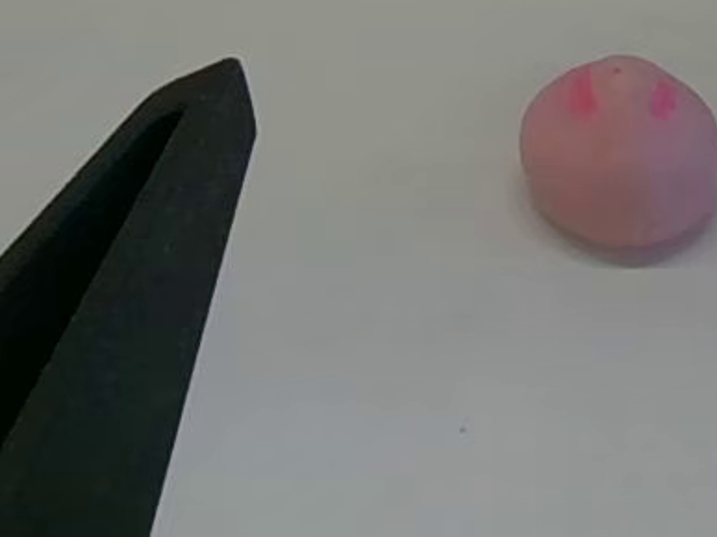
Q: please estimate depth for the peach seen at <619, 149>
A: Approximately 32.4 cm.
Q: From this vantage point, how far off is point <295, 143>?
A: Its depth is about 41.8 cm.
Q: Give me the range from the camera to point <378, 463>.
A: Around 32.3 cm.
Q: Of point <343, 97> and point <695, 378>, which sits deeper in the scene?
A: The farther one is point <343, 97>.
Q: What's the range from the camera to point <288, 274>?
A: Approximately 37.5 cm.
